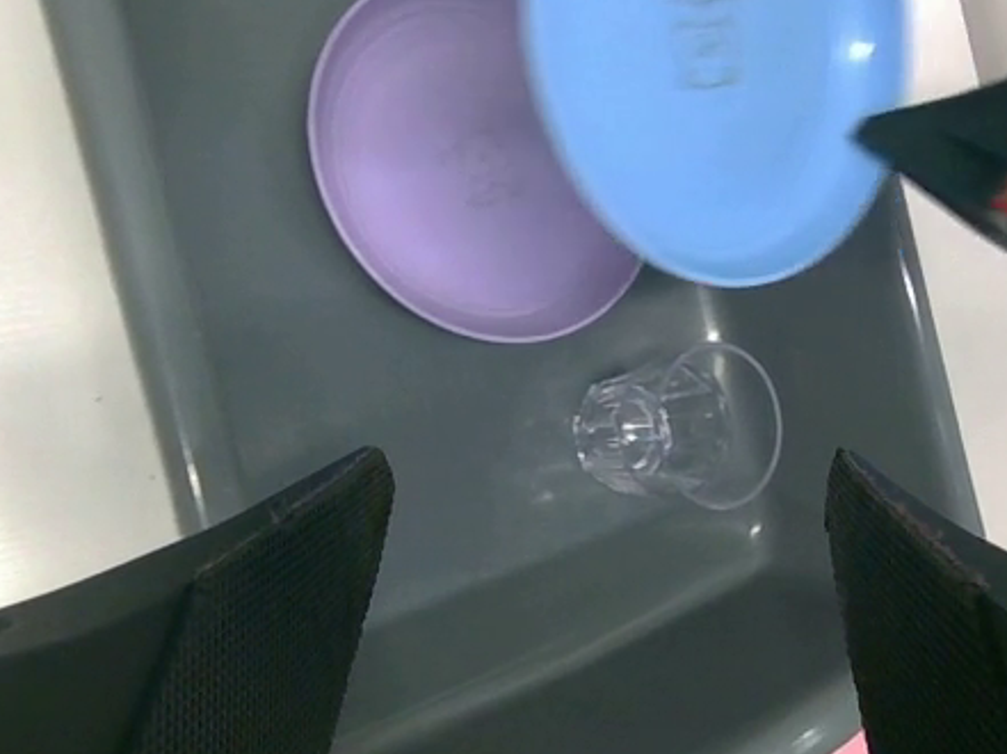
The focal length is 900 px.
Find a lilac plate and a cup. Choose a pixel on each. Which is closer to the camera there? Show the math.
Lilac plate: pixel (448, 195), depth ≈ 46.0 cm
Cup: pixel (688, 423), depth ≈ 55.0 cm
Depths: 46.0 < 55.0
Answer: lilac plate
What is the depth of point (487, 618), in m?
0.459
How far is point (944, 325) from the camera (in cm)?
71.7
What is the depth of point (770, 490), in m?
0.564
